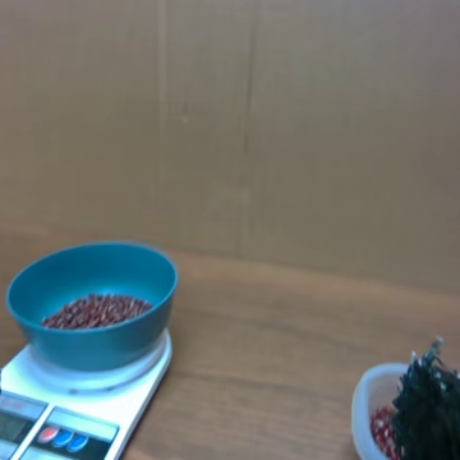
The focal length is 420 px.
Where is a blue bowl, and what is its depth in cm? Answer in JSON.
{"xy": [124, 268], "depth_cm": 49.7}
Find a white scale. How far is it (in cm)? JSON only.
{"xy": [68, 413], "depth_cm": 36.7}
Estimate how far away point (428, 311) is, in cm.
54.7
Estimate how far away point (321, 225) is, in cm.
61.5
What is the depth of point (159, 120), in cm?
64.1
